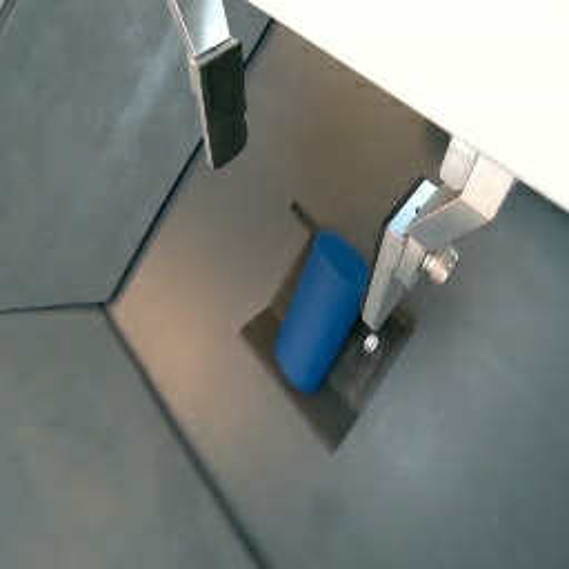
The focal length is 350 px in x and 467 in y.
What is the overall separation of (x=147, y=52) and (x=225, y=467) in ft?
1.14

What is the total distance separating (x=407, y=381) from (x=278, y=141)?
229mm

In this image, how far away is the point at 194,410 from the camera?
0.38 m

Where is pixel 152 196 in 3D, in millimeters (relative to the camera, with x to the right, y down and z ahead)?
(-151, -79, 415)

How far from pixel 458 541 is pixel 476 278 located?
0.542 ft

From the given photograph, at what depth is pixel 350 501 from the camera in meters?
0.32

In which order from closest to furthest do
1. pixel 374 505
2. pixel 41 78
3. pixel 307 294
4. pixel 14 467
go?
pixel 307 294
pixel 374 505
pixel 14 467
pixel 41 78

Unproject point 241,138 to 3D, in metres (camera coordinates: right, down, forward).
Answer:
(-0.017, -0.051, 0.163)

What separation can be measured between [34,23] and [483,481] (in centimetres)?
53.0

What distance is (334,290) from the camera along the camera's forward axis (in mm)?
255

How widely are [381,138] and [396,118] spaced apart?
21 millimetres

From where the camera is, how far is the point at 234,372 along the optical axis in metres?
0.37

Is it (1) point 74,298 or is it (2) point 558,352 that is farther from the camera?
(1) point 74,298

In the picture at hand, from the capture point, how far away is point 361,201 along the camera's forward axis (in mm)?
344

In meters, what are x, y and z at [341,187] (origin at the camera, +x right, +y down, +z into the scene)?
(0.064, -0.074, 0.353)

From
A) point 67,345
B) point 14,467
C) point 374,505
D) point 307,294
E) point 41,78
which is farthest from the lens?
point 67,345

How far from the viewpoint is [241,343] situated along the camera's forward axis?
37.2 centimetres

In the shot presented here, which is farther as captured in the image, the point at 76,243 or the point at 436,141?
the point at 76,243

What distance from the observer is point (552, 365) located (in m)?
0.28

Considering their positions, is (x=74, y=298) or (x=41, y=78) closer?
(x=41, y=78)

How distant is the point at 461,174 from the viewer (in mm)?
93

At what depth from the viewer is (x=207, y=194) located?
16.05 inches

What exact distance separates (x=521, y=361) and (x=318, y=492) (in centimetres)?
19.5
